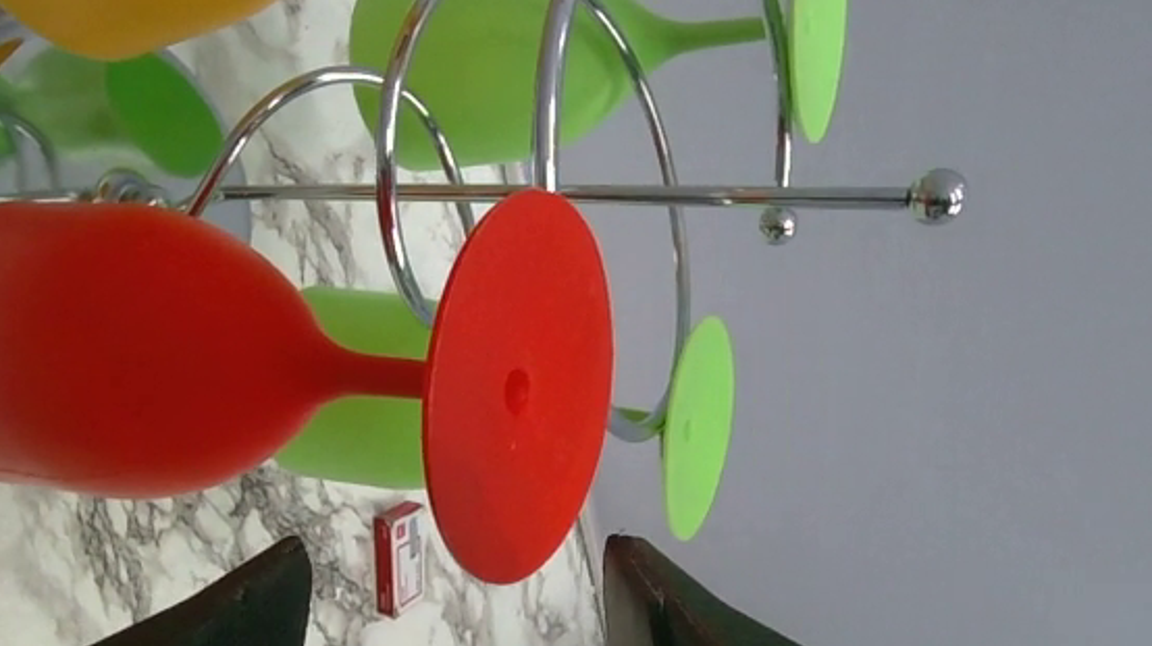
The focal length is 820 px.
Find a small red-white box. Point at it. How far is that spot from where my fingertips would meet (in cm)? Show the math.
Where the fingertips would meet: pixel (454, 548), depth ≈ 14.9 cm
Small red-white box: pixel (400, 570), depth ≈ 53.6 cm
Ahead = object depth - fingertip depth = 53.6 - 14.9 = 38.7 cm
Right of the fingertips ≈ -5.5 cm
Down from the fingertips ≈ 6.2 cm
Distance = √(ahead² + right² + down²) = √(38.7² + (-5.5)² + 6.2²) = 39.6 cm
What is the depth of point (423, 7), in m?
0.208
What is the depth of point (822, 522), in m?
0.759
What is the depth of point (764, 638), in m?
0.093
